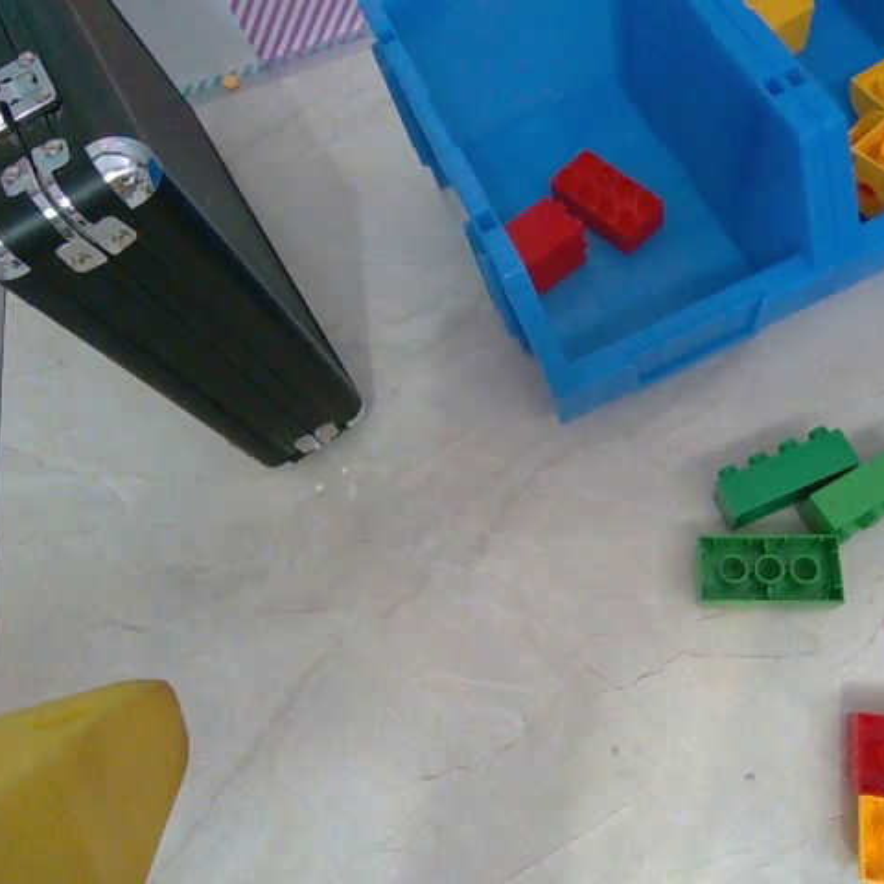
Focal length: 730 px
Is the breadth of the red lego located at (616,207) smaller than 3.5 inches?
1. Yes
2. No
1
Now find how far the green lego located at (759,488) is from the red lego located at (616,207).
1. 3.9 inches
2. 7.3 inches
2
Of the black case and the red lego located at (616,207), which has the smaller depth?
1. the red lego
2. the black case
2
